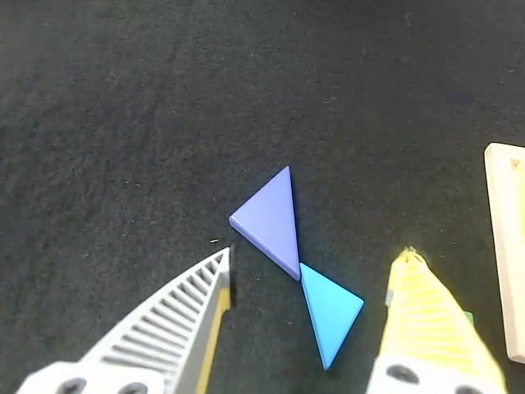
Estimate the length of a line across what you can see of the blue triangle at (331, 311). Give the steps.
True size ~ 2.6 cm
Opposite edges: (310, 317), (364, 303)
Size in pixels = sqrt((364 - 310)**2 + (317 - 303)**2) = 56 px
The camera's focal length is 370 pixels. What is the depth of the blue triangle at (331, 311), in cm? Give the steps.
Distance from the camera = focal length * true size / size in pixels = 370 * 2.6 / 56 = 17.2 cm
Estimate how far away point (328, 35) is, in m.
0.28
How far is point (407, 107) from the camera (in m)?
0.24
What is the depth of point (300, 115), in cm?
24.3
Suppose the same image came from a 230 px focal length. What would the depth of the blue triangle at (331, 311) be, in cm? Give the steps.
Distance from the camera = focal length * true size / size in pixels = 230 * 2.6 / 56 = 10.7 cm
